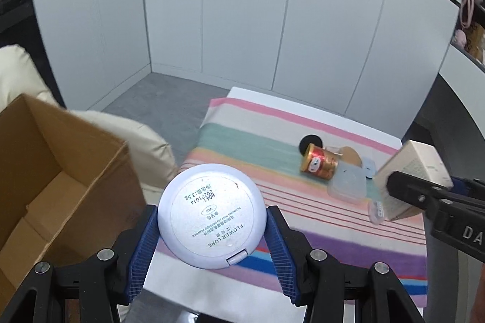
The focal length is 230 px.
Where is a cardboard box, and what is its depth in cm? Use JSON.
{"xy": [44, 186], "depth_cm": 40.2}
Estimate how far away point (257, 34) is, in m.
1.092
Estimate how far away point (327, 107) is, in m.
1.193
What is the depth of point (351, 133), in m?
0.506
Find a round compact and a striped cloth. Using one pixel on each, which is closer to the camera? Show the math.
Round compact: at (212, 214), depth ≈ 10.9 cm
Striped cloth: at (251, 137), depth ≈ 48.3 cm
Comparison: 10.9 < 48.3
Closer: round compact
